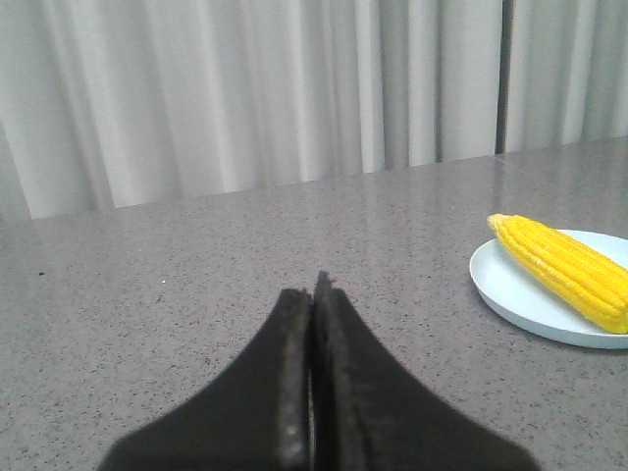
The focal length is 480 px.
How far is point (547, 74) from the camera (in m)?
0.843
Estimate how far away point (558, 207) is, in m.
0.621
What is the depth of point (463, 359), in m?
0.374
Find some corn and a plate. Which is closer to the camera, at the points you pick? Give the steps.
Corn: pixel (576, 272), depth ≈ 40.7 cm
Plate: pixel (506, 287), depth ≈ 45.6 cm
Comparison: 40.7 < 45.6
Closer to the camera: corn
